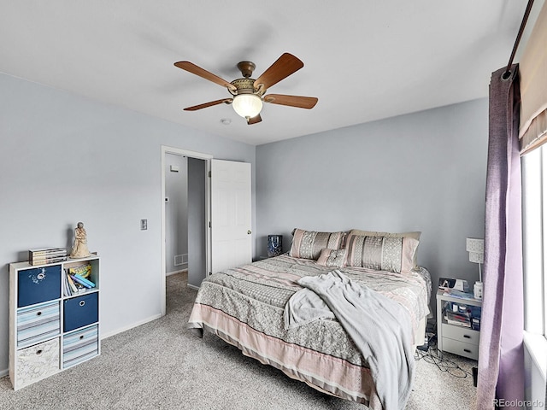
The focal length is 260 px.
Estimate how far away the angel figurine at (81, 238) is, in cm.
243.6
